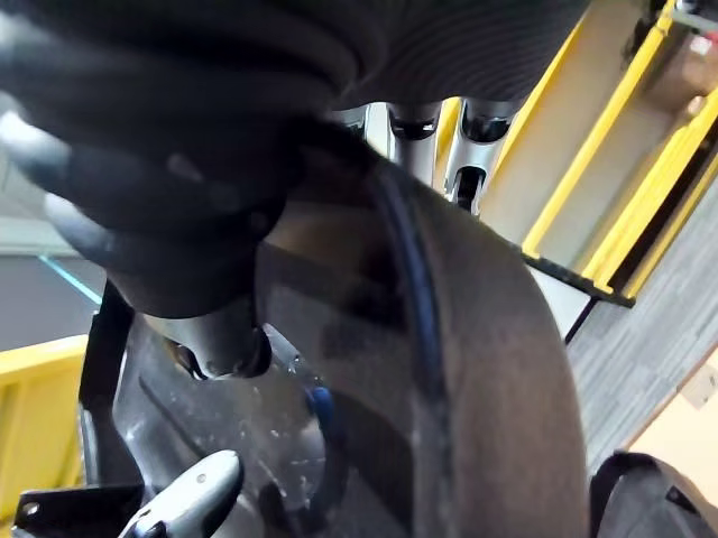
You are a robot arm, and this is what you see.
real distance pixel (484, 130) to pixel (531, 285): 6.4 cm.
further back: pixel (484, 130) or pixel (350, 358): Pixel (484, 130).
pixel (430, 224) camera depth: 5.8 cm.
deeper of pixel (531, 285) and pixel (245, 516): Pixel (245, 516).
pixel (350, 456) vs pixel (472, 71) farther: Pixel (350, 456).
Euclidean pixel (245, 516)–pixel (430, 224): 14.6 cm.
pixel (472, 71) ↔ pixel (350, 456) distance: 10.0 cm.
